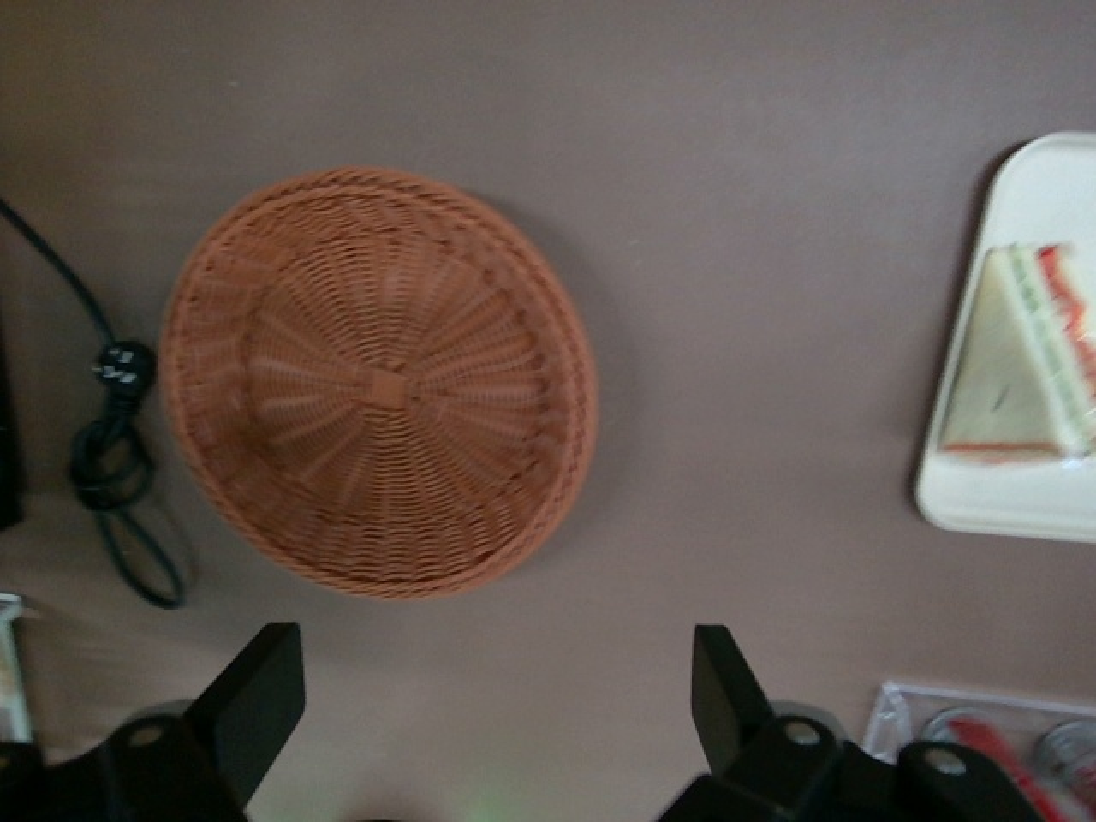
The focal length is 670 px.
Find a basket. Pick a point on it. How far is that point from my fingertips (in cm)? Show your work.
Where the fingertips would meet: pixel (503, 632), depth ~ 16.3 cm
Basket: pixel (379, 363), depth ~ 47.3 cm
Ahead = object depth - fingertip depth = 47.3 - 16.3 = 31.0 cm
Right of the fingertips ~ -11.1 cm
Down from the fingertips ~ -9.2 cm
Straight-line distance = sqrt(ahead**2 + right**2 + down**2) = sqrt(31.0**2 + (-11.1)**2 + (-9.2)**2) = 34.2 cm
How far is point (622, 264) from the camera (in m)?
0.452
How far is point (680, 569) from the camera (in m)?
0.519
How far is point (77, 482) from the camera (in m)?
0.517
